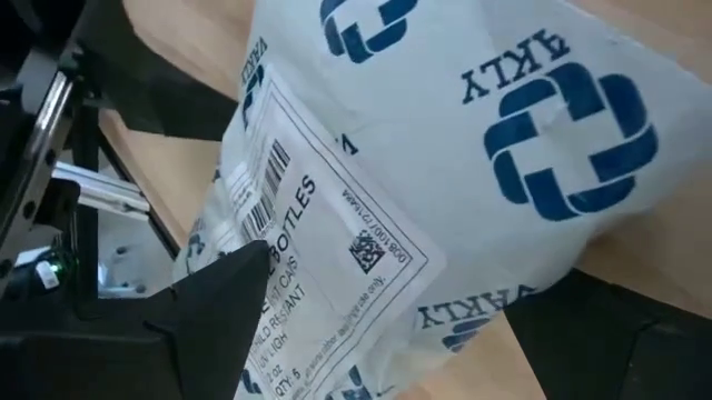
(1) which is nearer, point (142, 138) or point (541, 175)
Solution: Point (541, 175).
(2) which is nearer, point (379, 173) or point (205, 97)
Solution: Point (379, 173).
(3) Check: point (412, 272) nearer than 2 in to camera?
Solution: No.
